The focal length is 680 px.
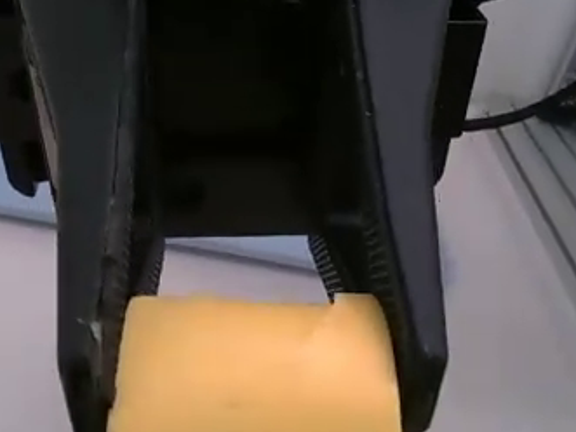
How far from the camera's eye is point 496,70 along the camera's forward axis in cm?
87.8

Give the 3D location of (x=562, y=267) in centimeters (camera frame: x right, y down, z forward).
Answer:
(24.0, 4.5, 59.0)

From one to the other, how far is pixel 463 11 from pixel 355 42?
4.4 centimetres

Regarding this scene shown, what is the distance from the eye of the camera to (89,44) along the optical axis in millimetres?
93

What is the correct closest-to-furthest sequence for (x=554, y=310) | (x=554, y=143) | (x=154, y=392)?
(x=154, y=392) < (x=554, y=310) < (x=554, y=143)

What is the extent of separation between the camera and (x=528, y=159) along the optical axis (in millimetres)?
736

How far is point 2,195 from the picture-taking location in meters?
0.50

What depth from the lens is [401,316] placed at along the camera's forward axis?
0.08 m

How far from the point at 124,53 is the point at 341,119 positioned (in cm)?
3.6

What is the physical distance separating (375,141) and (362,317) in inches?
0.93

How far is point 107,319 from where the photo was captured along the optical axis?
72 millimetres

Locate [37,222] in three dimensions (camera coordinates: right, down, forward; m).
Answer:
(-0.182, 0.005, 0.494)

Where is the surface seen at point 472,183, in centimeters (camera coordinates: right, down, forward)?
(19.3, -3.3, 71.5)

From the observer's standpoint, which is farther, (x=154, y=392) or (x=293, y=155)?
(x=293, y=155)

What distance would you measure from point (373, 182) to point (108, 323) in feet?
0.12

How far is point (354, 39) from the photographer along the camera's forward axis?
101 millimetres

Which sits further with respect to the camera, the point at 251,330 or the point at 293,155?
the point at 293,155

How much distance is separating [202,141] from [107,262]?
0.07 m

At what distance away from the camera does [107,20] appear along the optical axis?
0.10m

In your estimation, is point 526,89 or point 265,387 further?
point 526,89

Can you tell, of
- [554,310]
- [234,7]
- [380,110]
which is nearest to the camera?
[380,110]

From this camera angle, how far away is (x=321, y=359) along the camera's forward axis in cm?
7.5
